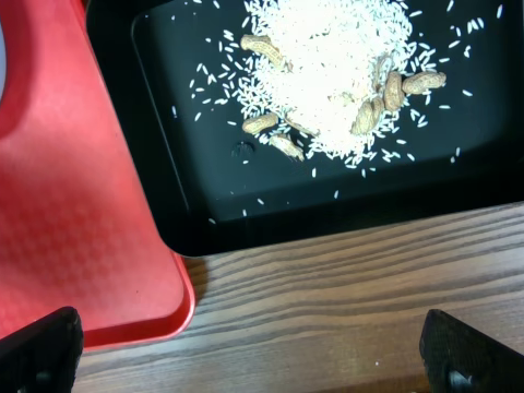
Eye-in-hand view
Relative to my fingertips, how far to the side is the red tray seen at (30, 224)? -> 20.4 cm to the left.
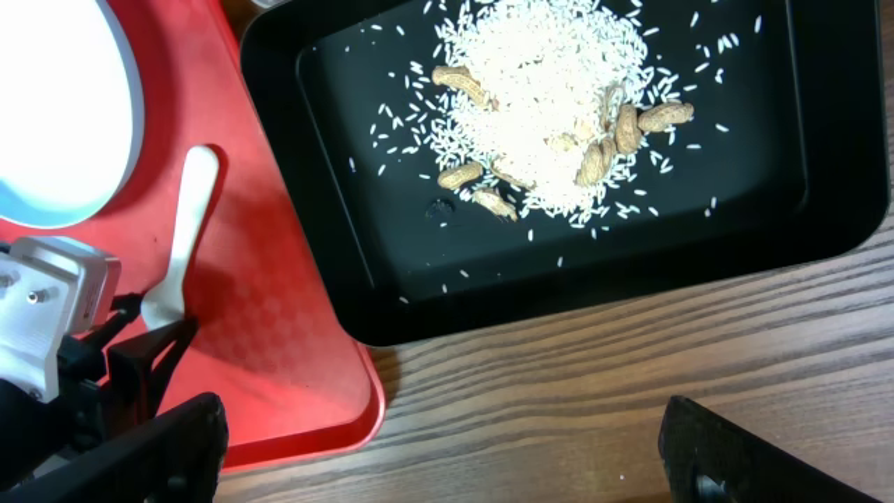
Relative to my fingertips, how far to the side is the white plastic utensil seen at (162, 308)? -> 20.3 cm to the left.
